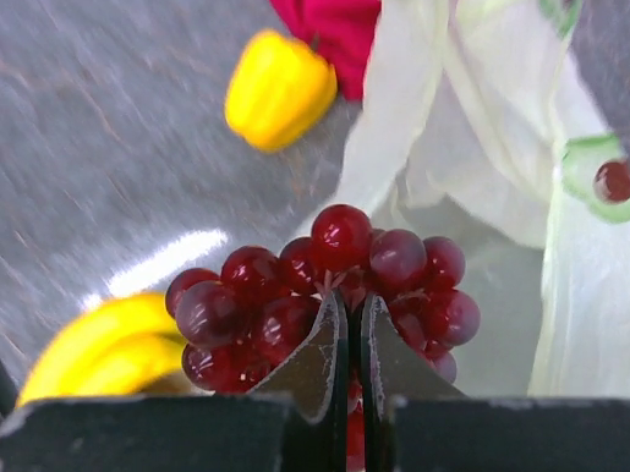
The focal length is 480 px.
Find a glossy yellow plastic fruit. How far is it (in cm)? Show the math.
Position in the image: (281, 93)
Edges: (243, 136), (309, 48)
Apparent size = √((309 − 243)² + (136 − 48)²) = 110 px
True size ≈ 8.8 cm
Distance from the camera = focal length × true size ÷ apparent size = 480 × 8.8 ÷ 110 = 38.4 cm
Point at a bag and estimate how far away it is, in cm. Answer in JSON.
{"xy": [615, 298], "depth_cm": 23.2}
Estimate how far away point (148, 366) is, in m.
0.336
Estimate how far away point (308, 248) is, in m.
0.157
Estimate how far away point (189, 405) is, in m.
0.034
